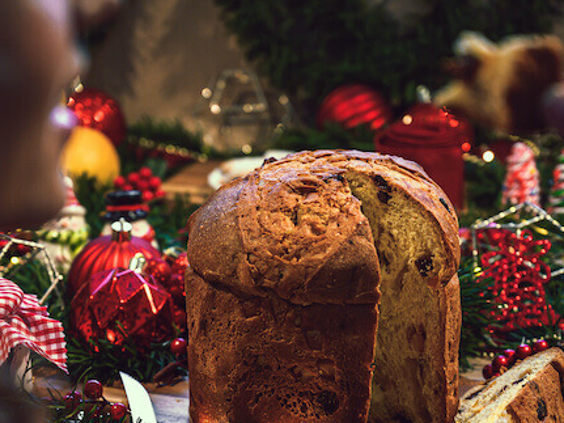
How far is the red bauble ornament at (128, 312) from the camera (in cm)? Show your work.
Endpoints: (71, 306), (172, 306)
Actual size ≈ 6.3 cm
Size in pixels = 172 - 71 = 101 px
Focal length ≈ 1570 px
Distance from the camera = focal length × actual size / size in pixels = 1570 × 6.3 / 101 = 97.9 cm
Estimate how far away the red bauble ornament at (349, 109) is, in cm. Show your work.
Endpoints: (318, 110), (391, 116)
Actual size ≈ 7.0 cm
Size in pixels = √((391 - 318)² + (116 - 110)²) = 73 px
Distance from the camera = focal length × actual size / size in pixels = 1570 × 7.0 / 73 = 150.5 cm
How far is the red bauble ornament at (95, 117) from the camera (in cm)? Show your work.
Endpoints: (69, 97), (126, 128)
Actual size ≈ 6.1 cm
Size in pixels = √((126 - 69)² + (128 - 97)²) = 65 px
Distance from the camera = focal length × actual size / size in pixels = 1570 × 6.1 / 65 = 147.3 cm
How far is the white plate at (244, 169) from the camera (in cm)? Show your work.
Endpoints: (209, 185), (286, 150)
Actual size ≈ 6.9 cm
Size in pixels = √((286 - 209)² + (185 - 150)²) = 85 px
Distance from the camera = focal length × actual size / size in pixels = 1570 × 6.9 / 85 = 127.4 cm
